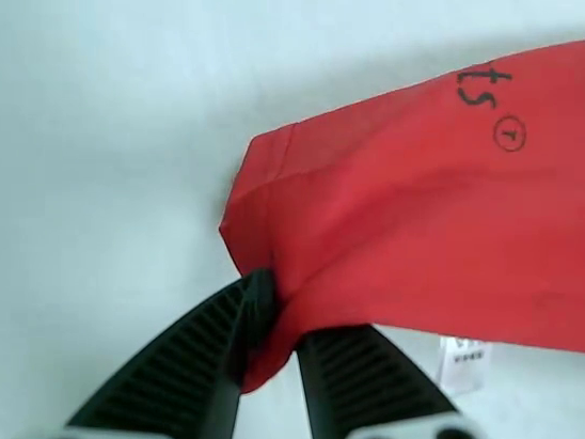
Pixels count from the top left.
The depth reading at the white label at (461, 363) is 218 mm.
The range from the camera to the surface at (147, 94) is 202 mm.
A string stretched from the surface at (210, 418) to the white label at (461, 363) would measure 163 mm.
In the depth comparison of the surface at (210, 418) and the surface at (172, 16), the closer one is the surface at (210, 418).
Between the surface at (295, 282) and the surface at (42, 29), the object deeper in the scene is the surface at (42, 29).
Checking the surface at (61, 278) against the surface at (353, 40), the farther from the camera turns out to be the surface at (61, 278).
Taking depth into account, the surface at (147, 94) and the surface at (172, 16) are 33 mm apart.
